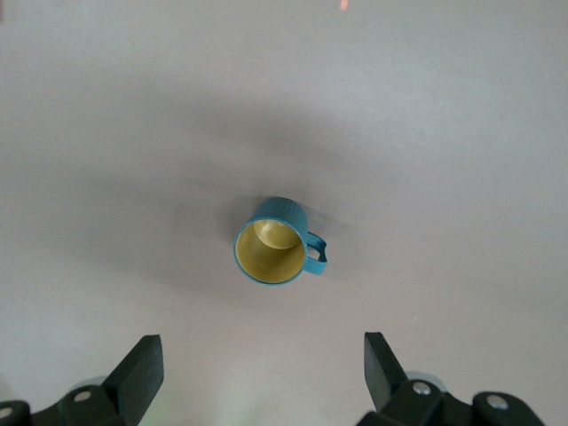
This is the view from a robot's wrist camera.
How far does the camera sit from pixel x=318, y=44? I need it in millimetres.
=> Approximately 392 millimetres.
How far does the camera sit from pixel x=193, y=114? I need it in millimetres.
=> Approximately 433 millimetres.
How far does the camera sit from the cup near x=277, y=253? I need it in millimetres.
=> Approximately 462 millimetres.
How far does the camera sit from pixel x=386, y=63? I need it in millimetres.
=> Approximately 389 millimetres.
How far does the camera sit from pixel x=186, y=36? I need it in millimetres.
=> Approximately 406 millimetres.
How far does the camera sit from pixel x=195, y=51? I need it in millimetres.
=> Approximately 410 millimetres.
